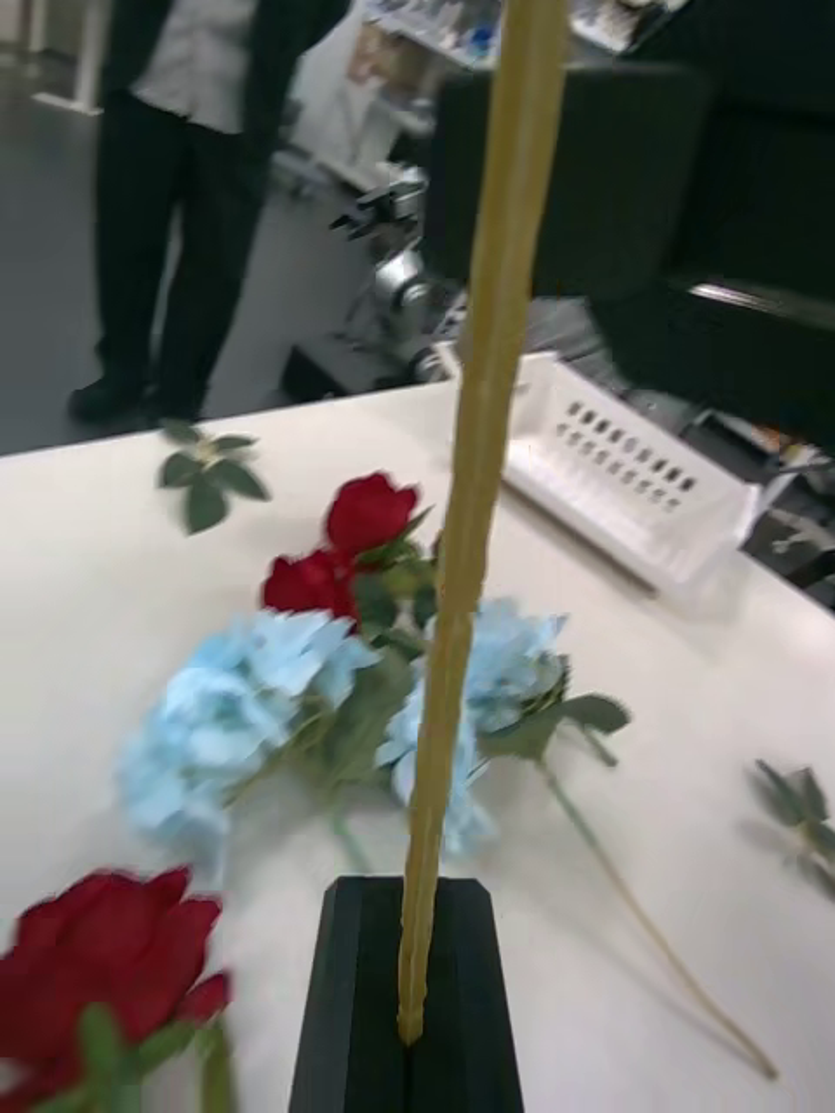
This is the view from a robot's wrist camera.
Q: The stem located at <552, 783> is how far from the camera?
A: approximately 491mm
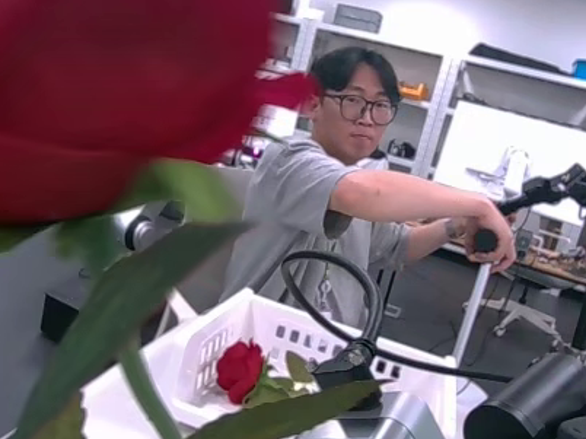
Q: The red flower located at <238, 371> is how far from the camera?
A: approximately 810mm
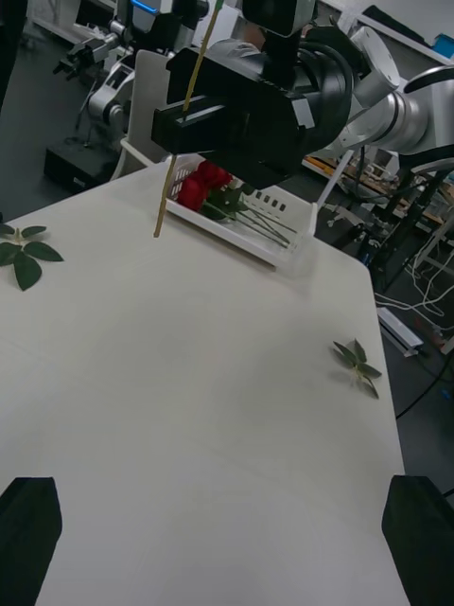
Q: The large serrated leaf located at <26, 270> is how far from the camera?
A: approximately 529mm
